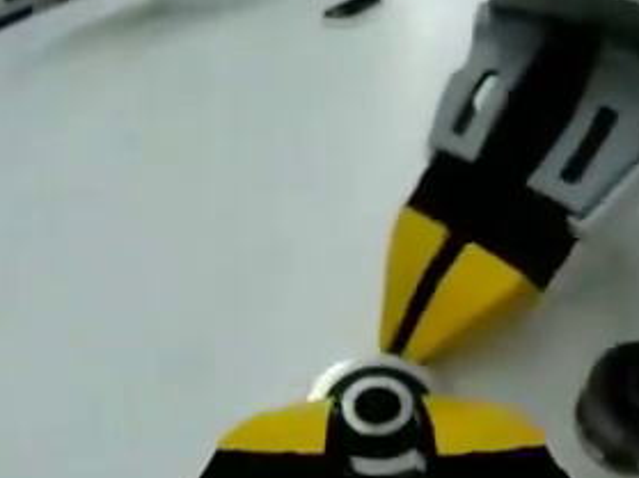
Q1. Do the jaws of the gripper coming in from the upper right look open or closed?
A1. Closed or nearly closed

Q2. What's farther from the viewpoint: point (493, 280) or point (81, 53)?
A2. point (81, 53)

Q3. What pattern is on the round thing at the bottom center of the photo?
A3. Black and white concentric rings

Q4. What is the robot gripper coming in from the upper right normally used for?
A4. It is used for grasping and moving objects.

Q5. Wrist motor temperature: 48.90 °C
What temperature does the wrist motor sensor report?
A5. The wrist motor sensor reports 48.90 °C.

